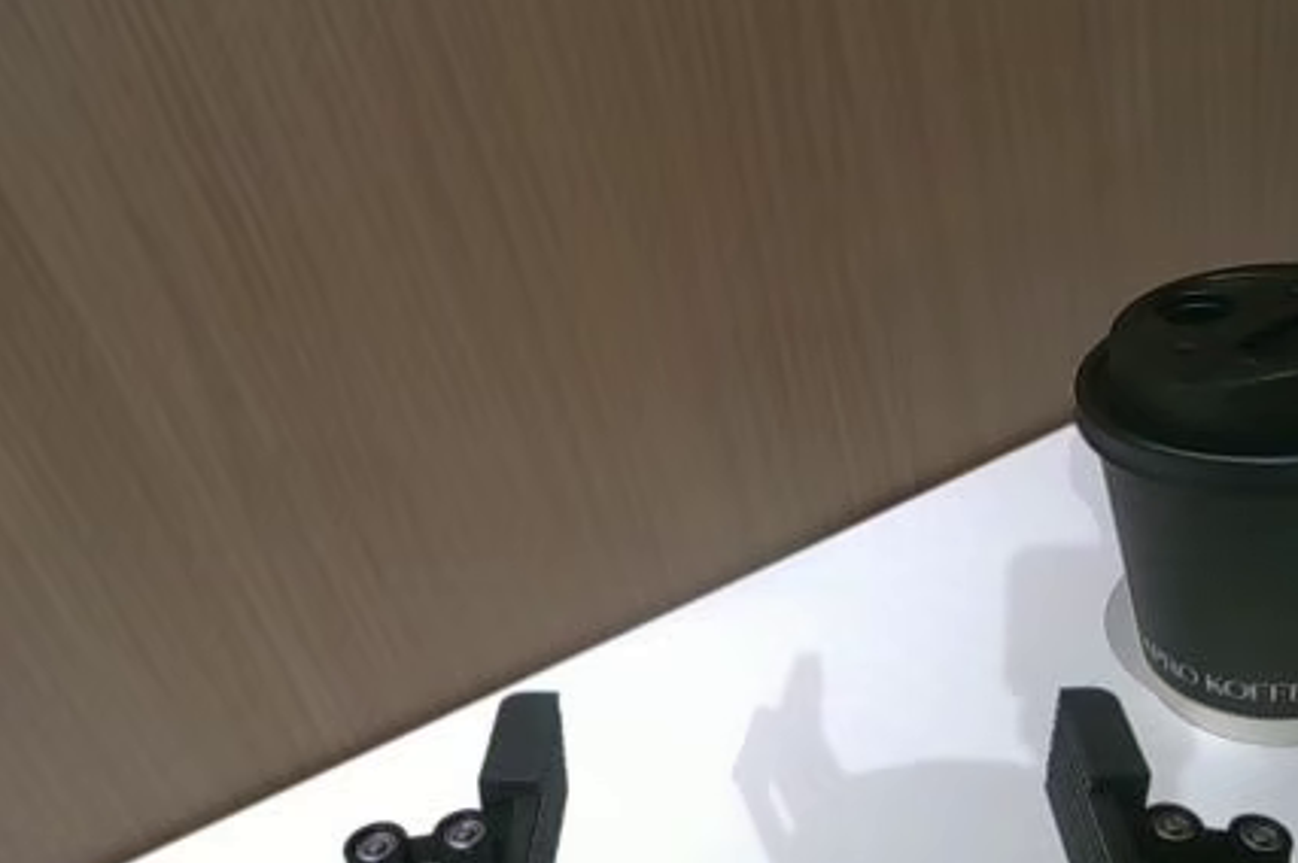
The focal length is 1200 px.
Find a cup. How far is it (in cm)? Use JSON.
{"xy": [1272, 512], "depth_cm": 26.1}
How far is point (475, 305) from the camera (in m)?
0.350
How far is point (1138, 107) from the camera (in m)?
0.432
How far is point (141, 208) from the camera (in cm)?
30.0
